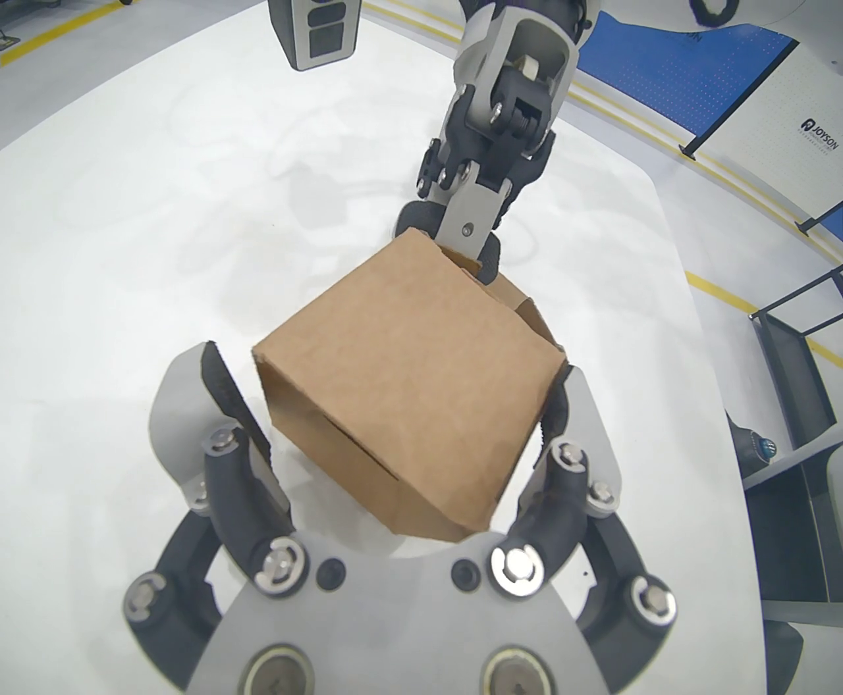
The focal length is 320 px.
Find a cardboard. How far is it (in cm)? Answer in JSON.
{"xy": [411, 380], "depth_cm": 9.6}
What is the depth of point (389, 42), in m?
0.39
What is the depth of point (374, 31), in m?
0.40
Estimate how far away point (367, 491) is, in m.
0.12
